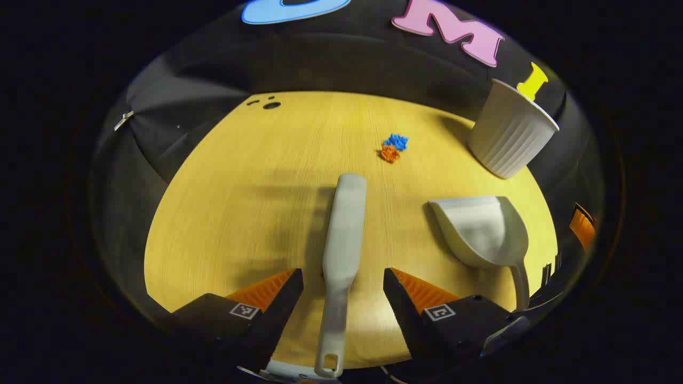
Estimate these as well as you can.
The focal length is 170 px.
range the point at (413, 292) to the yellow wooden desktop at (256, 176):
28 cm
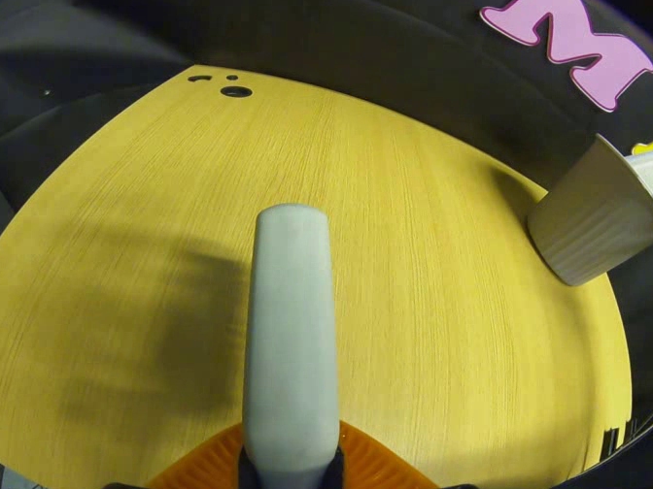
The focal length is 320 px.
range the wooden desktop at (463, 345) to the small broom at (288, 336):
24 cm
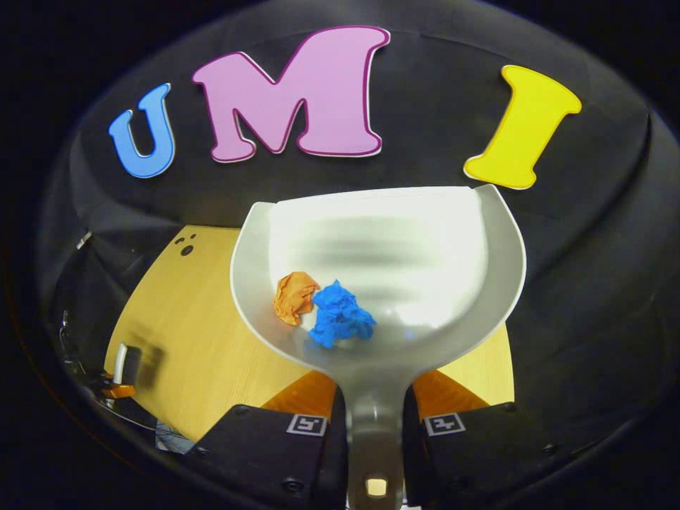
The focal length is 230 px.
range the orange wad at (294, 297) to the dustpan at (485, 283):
13 cm
